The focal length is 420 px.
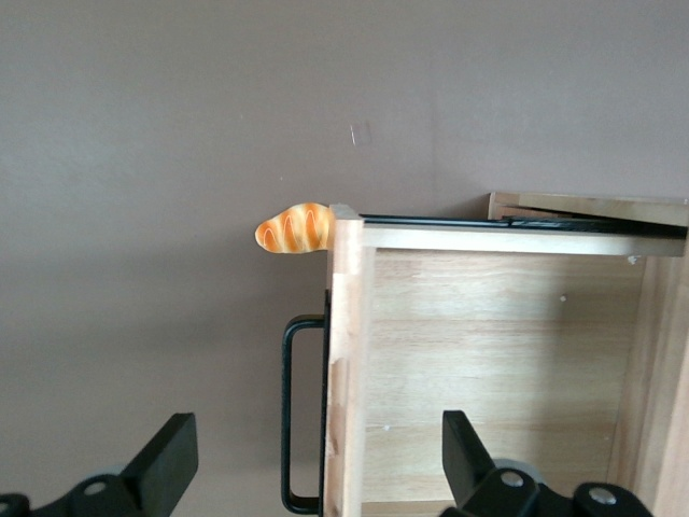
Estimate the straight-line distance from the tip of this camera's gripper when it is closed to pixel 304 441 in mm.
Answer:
506

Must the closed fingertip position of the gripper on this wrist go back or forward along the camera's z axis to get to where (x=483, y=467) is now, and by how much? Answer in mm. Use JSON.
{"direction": "back", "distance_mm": 52}

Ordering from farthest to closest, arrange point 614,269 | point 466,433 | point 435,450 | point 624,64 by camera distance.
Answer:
point 624,64 → point 435,450 → point 614,269 → point 466,433

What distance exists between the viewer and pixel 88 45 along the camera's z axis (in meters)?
0.498

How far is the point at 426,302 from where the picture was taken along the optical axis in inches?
14.54

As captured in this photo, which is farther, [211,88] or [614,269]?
[211,88]

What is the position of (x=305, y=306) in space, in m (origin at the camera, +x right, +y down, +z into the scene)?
(-0.059, 0.058, 0.581)

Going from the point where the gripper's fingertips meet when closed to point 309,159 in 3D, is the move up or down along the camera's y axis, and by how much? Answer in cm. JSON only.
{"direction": "up", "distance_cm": 18.9}

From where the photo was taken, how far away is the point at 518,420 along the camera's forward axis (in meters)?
0.401

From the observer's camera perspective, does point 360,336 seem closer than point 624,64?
Yes

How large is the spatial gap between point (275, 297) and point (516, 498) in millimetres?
499

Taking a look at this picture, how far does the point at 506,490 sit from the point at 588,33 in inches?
24.77

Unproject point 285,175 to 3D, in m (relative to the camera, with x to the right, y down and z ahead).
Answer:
(-0.081, -0.117, 0.545)

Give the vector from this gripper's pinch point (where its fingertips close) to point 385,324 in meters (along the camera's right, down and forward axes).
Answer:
(0.046, 0.001, 0.207)

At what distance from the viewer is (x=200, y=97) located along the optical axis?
0.519m

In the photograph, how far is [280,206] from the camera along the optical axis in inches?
21.74

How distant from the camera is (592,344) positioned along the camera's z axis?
389mm

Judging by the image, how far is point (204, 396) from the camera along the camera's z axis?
0.596m

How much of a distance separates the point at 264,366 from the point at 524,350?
0.356 metres

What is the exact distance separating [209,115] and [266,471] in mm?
511

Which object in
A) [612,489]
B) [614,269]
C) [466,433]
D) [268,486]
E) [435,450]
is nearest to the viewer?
[612,489]

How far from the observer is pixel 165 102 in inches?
20.34

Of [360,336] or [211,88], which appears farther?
[211,88]

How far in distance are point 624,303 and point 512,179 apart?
24.2cm

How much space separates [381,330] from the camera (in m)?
0.371

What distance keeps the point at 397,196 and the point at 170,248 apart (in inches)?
12.20

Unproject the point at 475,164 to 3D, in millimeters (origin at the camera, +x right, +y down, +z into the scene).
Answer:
(172, -135, 561)
